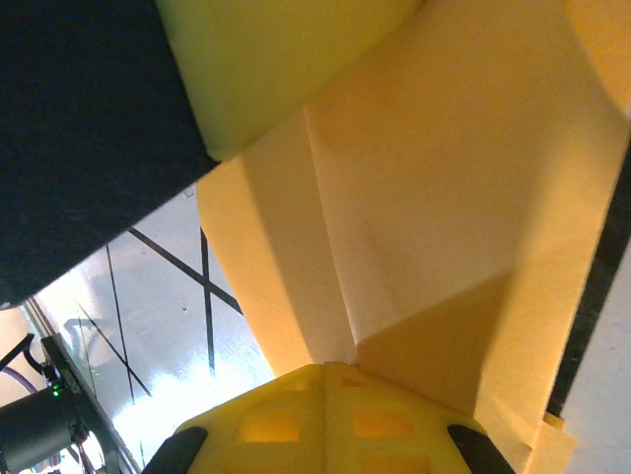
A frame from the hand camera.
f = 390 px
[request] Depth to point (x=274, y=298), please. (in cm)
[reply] Approx. 10.0 cm
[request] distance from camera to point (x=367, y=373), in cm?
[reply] Approx. 8.2 cm
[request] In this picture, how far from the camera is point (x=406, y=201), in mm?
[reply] Approx. 66 mm
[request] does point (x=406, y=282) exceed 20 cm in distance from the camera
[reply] No
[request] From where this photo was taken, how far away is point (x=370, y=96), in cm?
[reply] Approx. 6.5 cm
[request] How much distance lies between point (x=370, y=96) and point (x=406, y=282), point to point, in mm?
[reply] Approx. 33 mm
